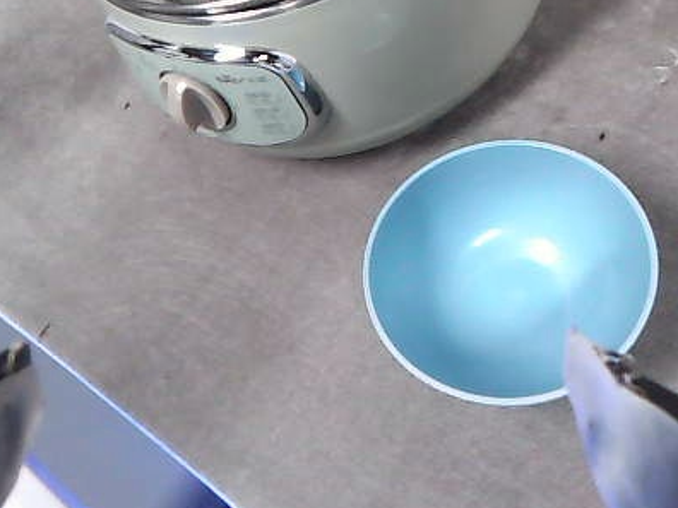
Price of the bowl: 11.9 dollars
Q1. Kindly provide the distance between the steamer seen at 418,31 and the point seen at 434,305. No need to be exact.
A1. approximately 0.13 metres

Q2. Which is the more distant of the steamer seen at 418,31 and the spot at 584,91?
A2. the spot at 584,91

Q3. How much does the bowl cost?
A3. 11.9 dollars

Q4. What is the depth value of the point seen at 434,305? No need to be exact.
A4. approximately 0.37 metres

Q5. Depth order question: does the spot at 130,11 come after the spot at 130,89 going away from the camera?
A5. no

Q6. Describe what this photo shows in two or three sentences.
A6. A round, empty bowl sits on a mottled grey surface, next to a pale green kitchen appliance with a control knob and shiny trim. The tips of a gripper show at the left and right edges of the view. A blue area fills the lower left corner, beyond the edge of the grey surface.

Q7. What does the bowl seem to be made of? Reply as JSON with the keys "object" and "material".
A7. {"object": "bowl", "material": "plastic"}

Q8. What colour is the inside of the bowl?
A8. Light blue

